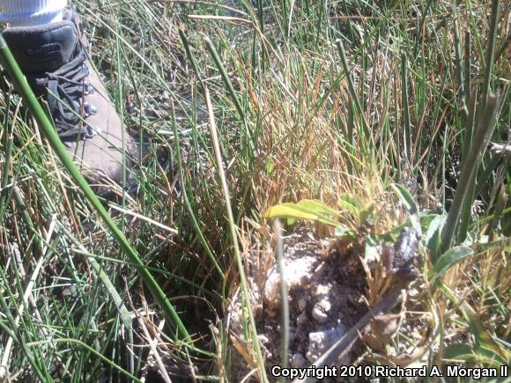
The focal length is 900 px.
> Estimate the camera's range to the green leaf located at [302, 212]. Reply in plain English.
In this image, the depth of the green leaf located at [302, 212] is roughly 92.6 cm.
